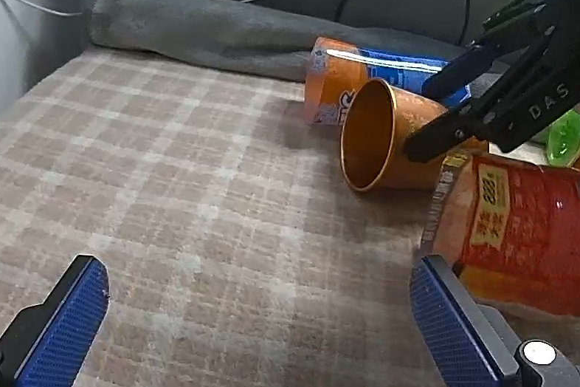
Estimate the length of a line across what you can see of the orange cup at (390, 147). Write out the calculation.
Actual size ~ 6.0 cm
Edges: (387, 188), (396, 88)
Size in pixels = sqrt((396 - 387)**2 + (188 - 88)**2) = 100 px
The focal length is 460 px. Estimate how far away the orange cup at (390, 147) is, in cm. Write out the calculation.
Depth = focal length * actual size / size in pixels = 460 * 6.0 / 100 = 27.6 cm
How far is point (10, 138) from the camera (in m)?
0.28
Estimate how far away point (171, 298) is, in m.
0.20
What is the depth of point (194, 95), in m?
0.35
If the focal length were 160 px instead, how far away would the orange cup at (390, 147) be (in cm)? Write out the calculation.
Depth = focal length * actual size / size in pixels = 160 * 6.0 / 100 = 9.6 cm
